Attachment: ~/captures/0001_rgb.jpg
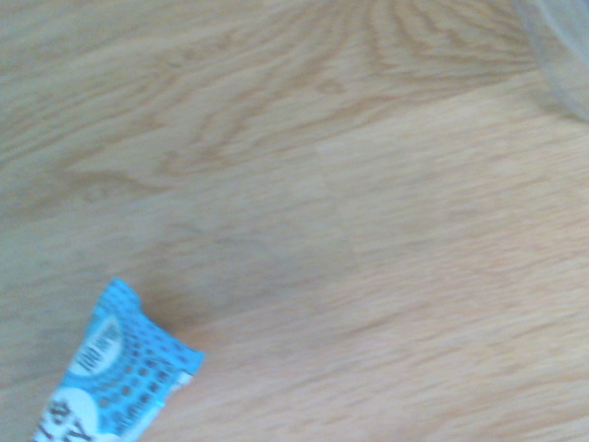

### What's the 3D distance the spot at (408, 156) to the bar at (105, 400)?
5.6 inches.

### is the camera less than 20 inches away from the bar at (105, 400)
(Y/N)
Y.

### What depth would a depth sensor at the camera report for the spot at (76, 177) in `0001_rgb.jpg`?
9.4 inches.

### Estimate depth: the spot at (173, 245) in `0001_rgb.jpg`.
9.3 inches.

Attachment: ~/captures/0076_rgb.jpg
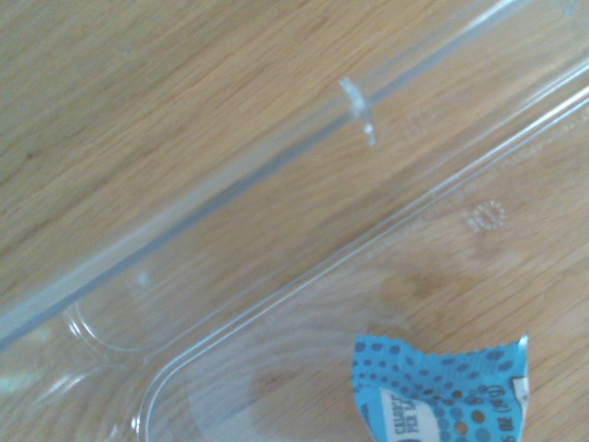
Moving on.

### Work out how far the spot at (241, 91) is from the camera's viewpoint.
7.1 inches.

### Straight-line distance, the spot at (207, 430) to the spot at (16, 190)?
3.5 inches.

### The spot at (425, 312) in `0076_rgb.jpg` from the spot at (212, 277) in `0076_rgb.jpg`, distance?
2.4 inches.

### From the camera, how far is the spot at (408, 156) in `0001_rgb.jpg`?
9.2 inches.

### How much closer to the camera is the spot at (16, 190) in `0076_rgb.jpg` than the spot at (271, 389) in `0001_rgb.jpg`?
1.8 inches.

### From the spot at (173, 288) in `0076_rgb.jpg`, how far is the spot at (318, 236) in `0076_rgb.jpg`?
1.8 inches.

